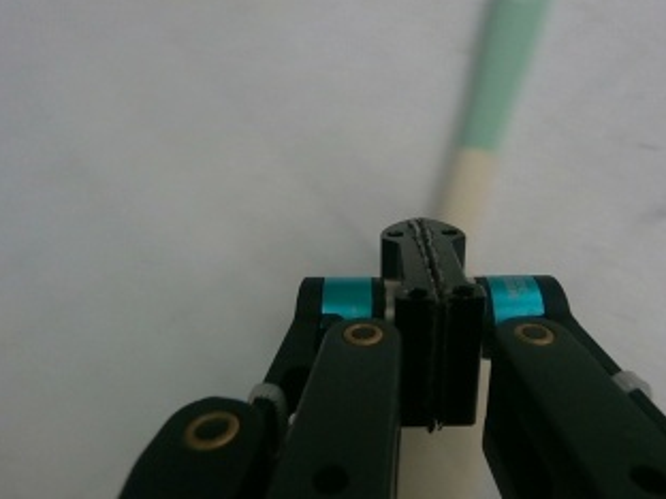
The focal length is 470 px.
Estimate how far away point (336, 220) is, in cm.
12.7
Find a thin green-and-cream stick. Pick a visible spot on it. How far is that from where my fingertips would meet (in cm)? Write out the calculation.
Where the fingertips would meet: pixel (407, 269), depth ≈ 11.2 cm
Thin green-and-cream stick: pixel (472, 188), depth ≈ 13.2 cm
Ahead = object depth − fingertip depth = 13.2 − 11.2 = 2.0 cm
Right of the fingertips ≈ 2.0 cm
Down from the fingertips ≈ -2.2 cm
Straight-line distance = √(ahead² + right² + down²) = √(2.0² + 2.0² + (-2.2)²) = 3.6 cm
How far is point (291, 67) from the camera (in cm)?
14.8
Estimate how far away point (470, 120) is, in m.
0.14
